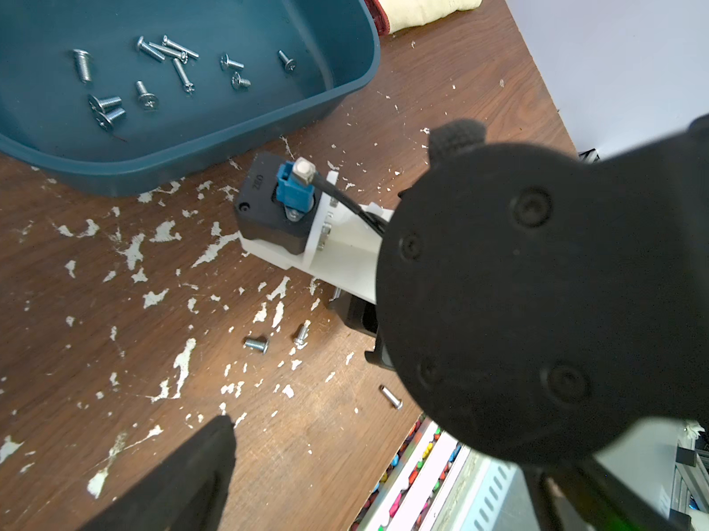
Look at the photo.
The picture puts the spot at (195, 382) at a depth of 20 centimeters.
The range from the camera to the spot at (110, 457) is 18 centimeters.
In this image, the depth of the spot at (37, 321) is roughly 17 centimeters.
A string stretched from the spot at (307, 503) to the spot at (543, 118) would measure 60 centimeters.
The spot at (624, 44) lies at roughly 44 centimeters from the camera.
Relative to the camera, the spot at (543, 118) sits at a depth of 49 centimeters.
The spot at (307, 503) sits 22 centimeters from the camera.
